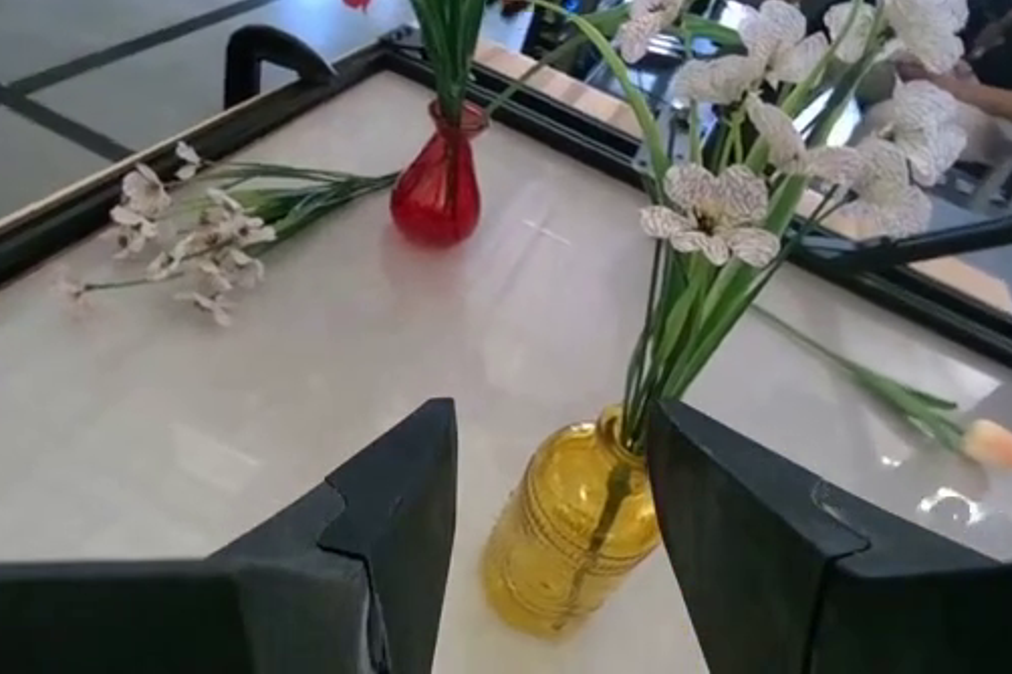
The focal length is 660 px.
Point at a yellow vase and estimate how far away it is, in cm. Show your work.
Pixel: (573, 535)
Opposite edges: (524, 477), (626, 574)
Span in the image = sqrt((626 - 524)**2 + (574 - 477)**2) = 141 px
Actual span ~ 5.8 cm
Depth = focal length * actual span / span in the image = 660 * 5.8 / 141 = 27.1 cm
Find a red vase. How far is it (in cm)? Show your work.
Pixel: (434, 196)
Opposite edges: (432, 244), (443, 115)
Span in the image = sqrt((443 - 432)**2 + (244 - 115)**2) = 129 px
Actual span ~ 9.5 cm
Depth = focal length * actual span / span in the image = 660 * 9.5 / 129 = 48.6 cm
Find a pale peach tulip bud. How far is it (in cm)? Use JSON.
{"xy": [994, 444], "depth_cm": 49.5}
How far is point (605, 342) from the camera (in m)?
0.489
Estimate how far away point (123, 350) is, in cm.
36.7
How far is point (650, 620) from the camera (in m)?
0.344
